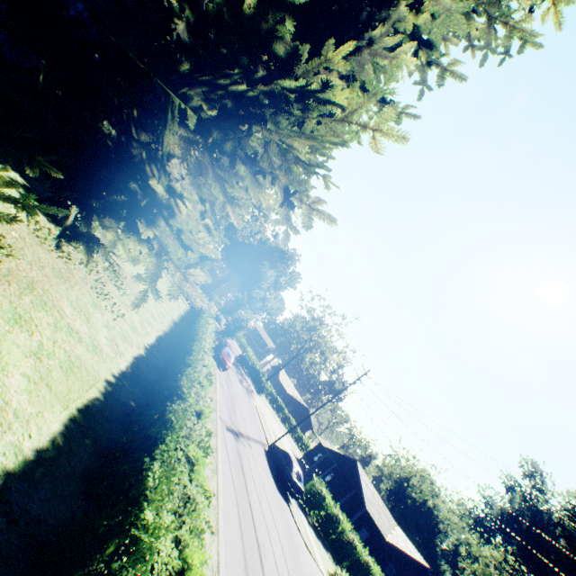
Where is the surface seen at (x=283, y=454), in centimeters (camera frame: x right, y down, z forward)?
(-39, 1304, 2261)

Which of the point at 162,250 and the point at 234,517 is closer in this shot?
the point at 162,250

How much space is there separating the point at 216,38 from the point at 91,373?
25.1 ft

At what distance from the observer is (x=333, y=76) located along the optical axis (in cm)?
648

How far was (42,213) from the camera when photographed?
10258 mm

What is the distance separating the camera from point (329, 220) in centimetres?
662

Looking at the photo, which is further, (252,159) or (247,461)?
(247,461)

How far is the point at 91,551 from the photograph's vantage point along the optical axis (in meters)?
3.24

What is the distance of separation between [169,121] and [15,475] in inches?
209

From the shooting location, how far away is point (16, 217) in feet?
8.94

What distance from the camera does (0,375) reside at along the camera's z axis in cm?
479

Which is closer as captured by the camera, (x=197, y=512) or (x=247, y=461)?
(x=197, y=512)

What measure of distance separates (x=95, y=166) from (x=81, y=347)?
466cm

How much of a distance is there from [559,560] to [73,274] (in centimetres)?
5773

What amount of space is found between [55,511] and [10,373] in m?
2.40

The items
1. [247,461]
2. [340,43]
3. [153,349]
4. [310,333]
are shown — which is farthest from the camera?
[310,333]

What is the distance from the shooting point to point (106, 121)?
19.4 feet

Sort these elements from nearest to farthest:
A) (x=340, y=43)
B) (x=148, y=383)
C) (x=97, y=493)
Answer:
(x=97, y=493) → (x=340, y=43) → (x=148, y=383)

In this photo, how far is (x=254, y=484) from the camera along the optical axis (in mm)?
14703

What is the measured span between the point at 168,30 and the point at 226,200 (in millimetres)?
2811

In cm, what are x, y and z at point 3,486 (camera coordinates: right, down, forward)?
(-379, 264, 384)

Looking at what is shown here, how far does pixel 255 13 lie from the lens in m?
3.90

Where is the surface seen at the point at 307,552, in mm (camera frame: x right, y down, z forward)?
(1109, 15134, 16500)
